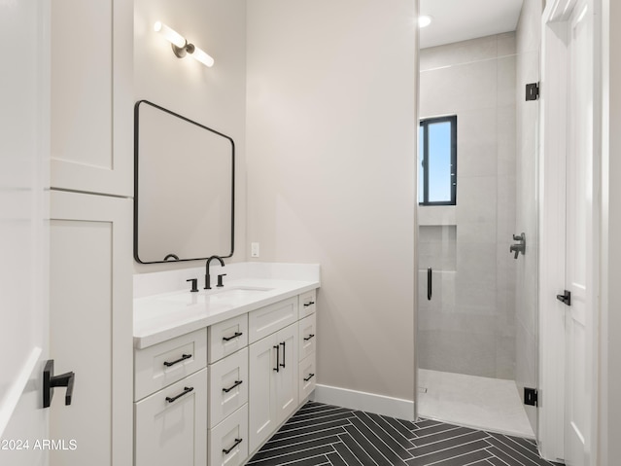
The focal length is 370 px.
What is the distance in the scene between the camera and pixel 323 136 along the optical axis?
255 centimetres

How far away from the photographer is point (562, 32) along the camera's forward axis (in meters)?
1.86

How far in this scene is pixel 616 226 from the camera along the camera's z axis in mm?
1044

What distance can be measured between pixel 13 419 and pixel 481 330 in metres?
2.84

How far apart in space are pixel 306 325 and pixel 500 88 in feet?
6.93

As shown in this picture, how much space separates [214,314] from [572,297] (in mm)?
1681

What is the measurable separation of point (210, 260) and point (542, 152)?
1966 mm

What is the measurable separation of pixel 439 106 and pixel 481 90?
1.07 feet

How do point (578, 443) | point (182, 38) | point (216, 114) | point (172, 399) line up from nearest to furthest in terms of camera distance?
point (172, 399) → point (578, 443) → point (182, 38) → point (216, 114)

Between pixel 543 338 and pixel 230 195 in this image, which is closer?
pixel 543 338

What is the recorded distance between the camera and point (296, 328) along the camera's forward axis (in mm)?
2266

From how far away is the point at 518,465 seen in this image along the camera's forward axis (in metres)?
1.84

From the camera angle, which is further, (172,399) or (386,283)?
(386,283)

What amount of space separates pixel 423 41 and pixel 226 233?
2305mm

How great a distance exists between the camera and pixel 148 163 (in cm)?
197

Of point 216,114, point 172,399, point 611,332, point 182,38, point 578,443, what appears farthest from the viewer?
point 216,114

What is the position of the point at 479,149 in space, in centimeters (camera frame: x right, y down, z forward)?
(120, -59, 261)

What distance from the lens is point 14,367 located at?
44 centimetres

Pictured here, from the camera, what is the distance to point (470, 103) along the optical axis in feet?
8.60

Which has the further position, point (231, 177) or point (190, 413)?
point (231, 177)

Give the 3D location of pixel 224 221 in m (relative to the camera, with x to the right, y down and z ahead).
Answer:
(-0.60, -0.08, 2.55)

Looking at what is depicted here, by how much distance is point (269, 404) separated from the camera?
1.93 meters

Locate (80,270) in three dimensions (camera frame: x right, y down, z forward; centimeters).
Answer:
(-55, 9, 88)
